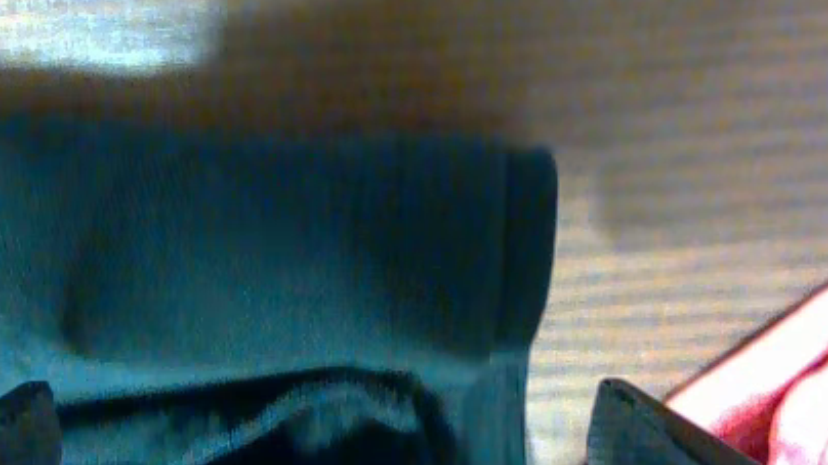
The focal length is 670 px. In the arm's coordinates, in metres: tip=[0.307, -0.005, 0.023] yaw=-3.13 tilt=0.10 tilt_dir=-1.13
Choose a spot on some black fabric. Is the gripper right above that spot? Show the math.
Black fabric: pixel (265, 298)
Where the gripper would land: (325, 338)
Error right in the picture ≈ -0.011 m
Error up in the picture ≈ 0.008 m
Picture right, in the arm's axes = (cos(yaw), sin(yaw)) = (cos(-3.13), sin(-3.13)) = (-1.000, -0.012)
Picture up, in the arm's axes = (-sin(yaw), cos(yaw)) = (0.012, -1.000)
Move = error right × picture right + error up × picture up = -0.011 × (-1.000, -0.012) + 0.008 × (0.012, -1.000) = (0.011, -0.008) m
Target = tip + move = (0.307, -0.005) + (0.011, -0.008) = (0.318, -0.013) m
Length of the move = √(0.011² + (-0.008)²) = 0.014 m
Lined up (within 0.02 m)? 0.014 < 0.02, so yes
